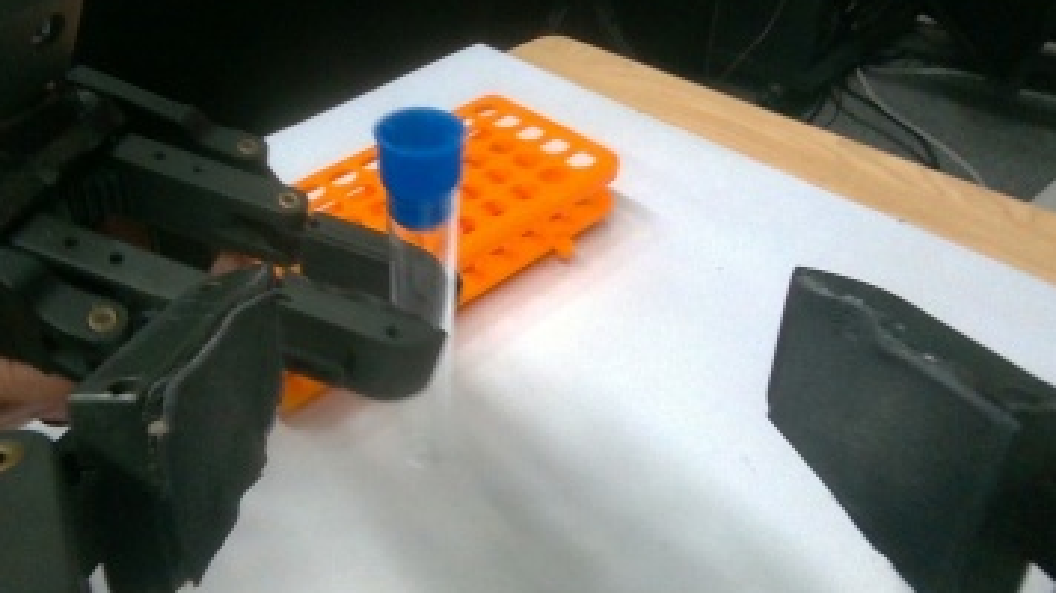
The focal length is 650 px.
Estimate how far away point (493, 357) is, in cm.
33.9
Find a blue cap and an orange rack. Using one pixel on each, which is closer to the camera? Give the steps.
Blue cap: pixel (422, 131), depth ≈ 12.0 cm
Orange rack: pixel (538, 173), depth ≈ 37.7 cm
Depths: 12.0 < 37.7
Answer: blue cap
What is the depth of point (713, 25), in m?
1.465
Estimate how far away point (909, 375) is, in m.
0.069
